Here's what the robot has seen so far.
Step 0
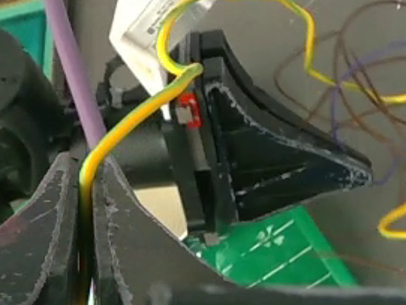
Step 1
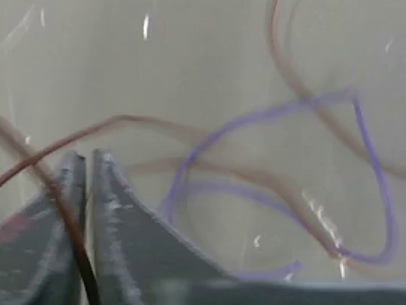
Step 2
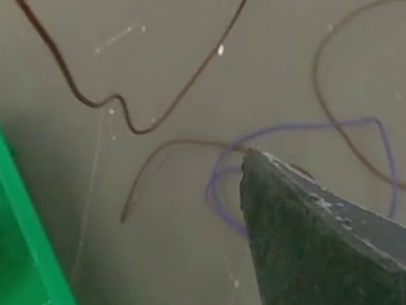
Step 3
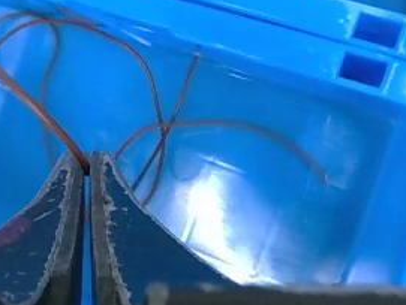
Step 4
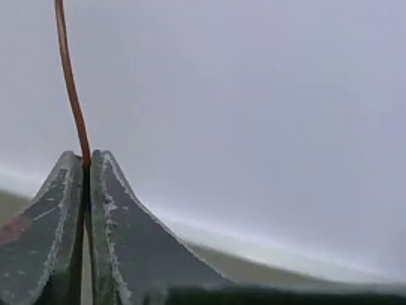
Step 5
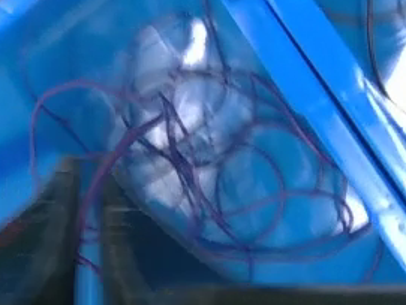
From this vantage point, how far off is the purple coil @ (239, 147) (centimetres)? around 30.2 centimeters
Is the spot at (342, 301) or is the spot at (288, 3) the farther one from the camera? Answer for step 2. the spot at (288, 3)
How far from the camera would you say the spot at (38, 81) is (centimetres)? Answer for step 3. around 29.3 centimeters
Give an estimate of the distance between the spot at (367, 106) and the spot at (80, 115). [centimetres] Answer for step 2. around 19.3 centimeters
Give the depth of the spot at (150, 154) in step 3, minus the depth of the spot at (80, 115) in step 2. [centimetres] -12.9 centimeters
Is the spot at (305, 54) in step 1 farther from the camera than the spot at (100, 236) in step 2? no
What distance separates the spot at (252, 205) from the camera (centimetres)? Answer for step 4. around 75.6 centimeters
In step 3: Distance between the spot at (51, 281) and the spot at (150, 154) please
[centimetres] around 21.2 centimeters
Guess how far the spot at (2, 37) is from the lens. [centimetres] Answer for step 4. around 63.5 centimeters
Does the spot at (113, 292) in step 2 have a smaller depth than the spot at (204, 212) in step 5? no
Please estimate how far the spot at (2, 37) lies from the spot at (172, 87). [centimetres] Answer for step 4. around 20.2 centimeters
